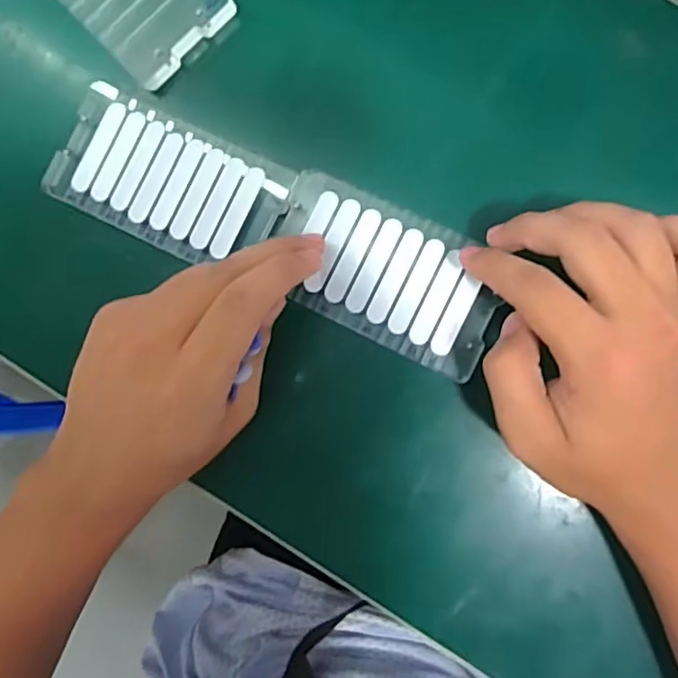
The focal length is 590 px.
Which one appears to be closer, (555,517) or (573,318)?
(573,318)

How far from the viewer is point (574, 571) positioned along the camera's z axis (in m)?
0.297

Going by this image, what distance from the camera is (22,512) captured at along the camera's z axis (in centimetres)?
29.5

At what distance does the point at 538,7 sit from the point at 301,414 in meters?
0.250

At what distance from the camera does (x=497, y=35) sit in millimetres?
292

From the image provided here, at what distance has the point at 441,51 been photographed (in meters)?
0.299

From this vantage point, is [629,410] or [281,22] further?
[281,22]

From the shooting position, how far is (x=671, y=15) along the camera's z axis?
0.913 feet

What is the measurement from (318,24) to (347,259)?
132 mm

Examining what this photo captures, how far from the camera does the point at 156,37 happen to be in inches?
12.06

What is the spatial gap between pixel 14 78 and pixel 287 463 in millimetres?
315

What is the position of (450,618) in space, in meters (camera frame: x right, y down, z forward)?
(0.057, 0.138, 0.308)

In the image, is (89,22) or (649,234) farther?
(89,22)

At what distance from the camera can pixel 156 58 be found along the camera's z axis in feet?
1.008

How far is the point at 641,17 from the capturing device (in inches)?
11.01

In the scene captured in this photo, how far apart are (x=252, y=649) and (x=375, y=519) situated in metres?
0.152

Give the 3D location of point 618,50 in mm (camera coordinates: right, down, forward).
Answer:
(145, -150, 281)

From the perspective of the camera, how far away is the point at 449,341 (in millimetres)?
292

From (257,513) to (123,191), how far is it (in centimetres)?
18.2

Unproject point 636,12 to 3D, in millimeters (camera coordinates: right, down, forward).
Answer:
(156, -171, 280)

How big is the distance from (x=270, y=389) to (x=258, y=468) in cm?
4.1
